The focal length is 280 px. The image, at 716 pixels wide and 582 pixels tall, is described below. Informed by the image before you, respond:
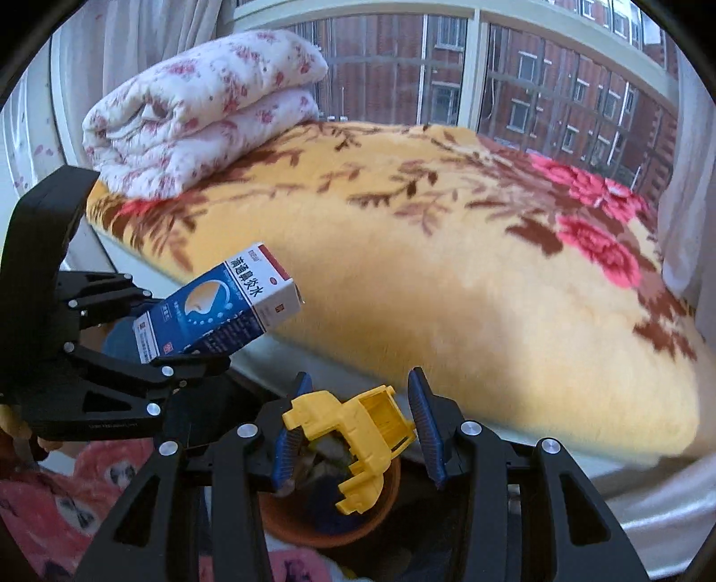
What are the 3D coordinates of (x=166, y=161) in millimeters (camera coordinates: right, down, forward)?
(-361, -278, 361)

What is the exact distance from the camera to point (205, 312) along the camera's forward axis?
15.0 centimetres

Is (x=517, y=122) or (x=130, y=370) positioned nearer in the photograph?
(x=130, y=370)

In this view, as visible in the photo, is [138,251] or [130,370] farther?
[138,251]

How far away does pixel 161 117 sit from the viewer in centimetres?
31.9

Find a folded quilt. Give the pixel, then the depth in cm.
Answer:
(201,107), 32.2 cm

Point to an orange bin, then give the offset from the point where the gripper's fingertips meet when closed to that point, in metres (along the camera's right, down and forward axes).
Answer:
(330, 515), offset (-0.051, 0.301, 0.234)

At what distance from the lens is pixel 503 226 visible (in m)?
0.35

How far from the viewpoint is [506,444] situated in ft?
0.24

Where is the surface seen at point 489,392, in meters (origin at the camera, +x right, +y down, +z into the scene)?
(0.099, 0.063, 0.189)

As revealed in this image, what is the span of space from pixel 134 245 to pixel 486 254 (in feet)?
1.67

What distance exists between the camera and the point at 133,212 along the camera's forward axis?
0.35 m

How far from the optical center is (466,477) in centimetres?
6.3

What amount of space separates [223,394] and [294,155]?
0.46 metres

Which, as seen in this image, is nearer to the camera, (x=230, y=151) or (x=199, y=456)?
(x=199, y=456)

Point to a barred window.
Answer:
[448, 67]

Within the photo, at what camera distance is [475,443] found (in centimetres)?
6.9

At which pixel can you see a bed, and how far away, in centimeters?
(448,277), 24.3 centimeters

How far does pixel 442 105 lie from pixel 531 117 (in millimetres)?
280

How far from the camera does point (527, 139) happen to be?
1.949 feet

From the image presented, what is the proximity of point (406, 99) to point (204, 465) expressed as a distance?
97.2 centimetres
